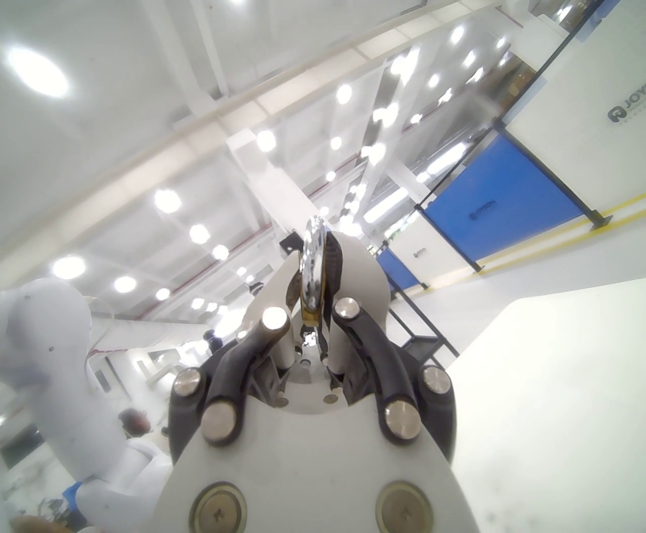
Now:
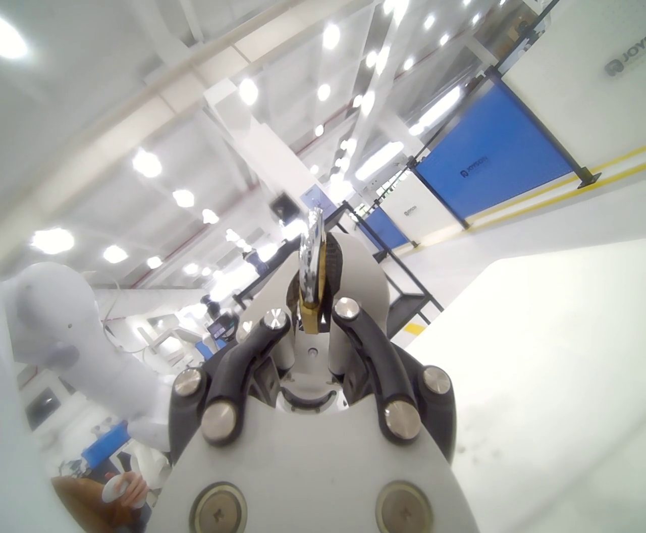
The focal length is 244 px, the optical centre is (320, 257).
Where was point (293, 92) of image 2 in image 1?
[307, 141]
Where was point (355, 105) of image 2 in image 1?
[363, 155]
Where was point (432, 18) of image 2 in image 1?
[437, 78]
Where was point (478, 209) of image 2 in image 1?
[489, 252]
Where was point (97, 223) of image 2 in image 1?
[112, 254]
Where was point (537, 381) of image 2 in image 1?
[575, 431]
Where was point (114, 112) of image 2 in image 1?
[142, 153]
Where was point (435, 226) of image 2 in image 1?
[446, 268]
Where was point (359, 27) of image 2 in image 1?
[369, 86]
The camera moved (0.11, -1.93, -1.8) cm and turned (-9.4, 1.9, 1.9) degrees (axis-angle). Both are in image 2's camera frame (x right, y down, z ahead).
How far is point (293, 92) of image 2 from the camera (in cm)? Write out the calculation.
Same point in image 1: (307, 141)
Lens distortion: small
Corrected for the turn = (307, 141) rotated by (9.4, -1.9, -1.9) degrees = (292, 88)
Shift in y = 88 - 92 = -4 px, too small to triangulate
Depth by eye ≈ 454.4 cm
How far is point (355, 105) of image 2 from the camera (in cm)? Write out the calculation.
Same point in image 1: (363, 155)
Lens distortion: small
Corrected for the turn = (363, 155) rotated by (9.4, -1.9, -1.9) degrees = (354, 103)
Shift in y = 103 - 105 = -2 px, too small to triangulate
Depth by eye ≈ 595.4 cm
